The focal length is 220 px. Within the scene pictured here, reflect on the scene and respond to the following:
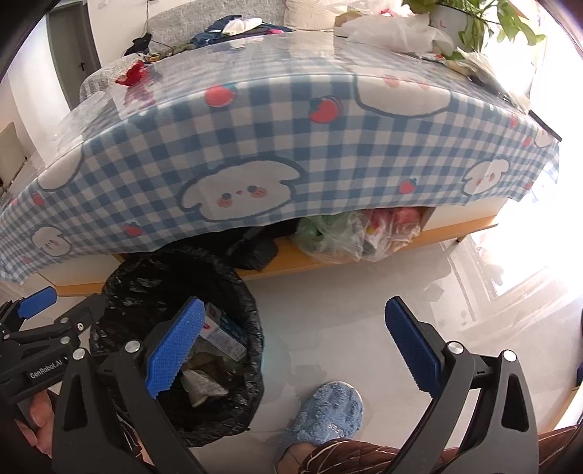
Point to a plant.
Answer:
(473, 22)

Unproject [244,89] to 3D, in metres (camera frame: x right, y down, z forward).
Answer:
(-0.037, -0.104, 0.130)

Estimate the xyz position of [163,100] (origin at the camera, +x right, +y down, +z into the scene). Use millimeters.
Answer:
(-104, -106, 128)

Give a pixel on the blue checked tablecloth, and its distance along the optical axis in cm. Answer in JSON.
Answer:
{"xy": [291, 145], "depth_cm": 17.5}

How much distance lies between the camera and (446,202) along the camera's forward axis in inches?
10.86

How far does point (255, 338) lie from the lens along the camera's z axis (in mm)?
223

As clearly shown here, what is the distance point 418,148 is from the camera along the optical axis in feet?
0.63

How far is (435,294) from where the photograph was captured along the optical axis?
1.660 feet

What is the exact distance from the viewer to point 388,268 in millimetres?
547

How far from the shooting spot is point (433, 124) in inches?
6.55

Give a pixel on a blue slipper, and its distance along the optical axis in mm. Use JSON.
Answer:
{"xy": [324, 416], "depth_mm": 312}

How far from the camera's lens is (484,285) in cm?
50.6

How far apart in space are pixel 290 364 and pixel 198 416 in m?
0.24

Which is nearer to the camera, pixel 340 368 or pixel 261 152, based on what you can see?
pixel 261 152

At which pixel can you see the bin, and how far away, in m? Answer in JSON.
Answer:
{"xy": [164, 269], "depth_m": 0.307}

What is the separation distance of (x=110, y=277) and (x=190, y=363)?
201 millimetres

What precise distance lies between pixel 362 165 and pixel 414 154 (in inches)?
2.34

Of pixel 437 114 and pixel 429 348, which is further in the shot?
pixel 437 114

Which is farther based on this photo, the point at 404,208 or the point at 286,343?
the point at 286,343

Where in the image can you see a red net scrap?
(133, 74)

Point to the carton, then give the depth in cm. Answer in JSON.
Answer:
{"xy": [222, 332], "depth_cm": 35.2}

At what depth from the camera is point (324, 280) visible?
53.2 cm

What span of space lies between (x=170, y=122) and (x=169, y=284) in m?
0.29
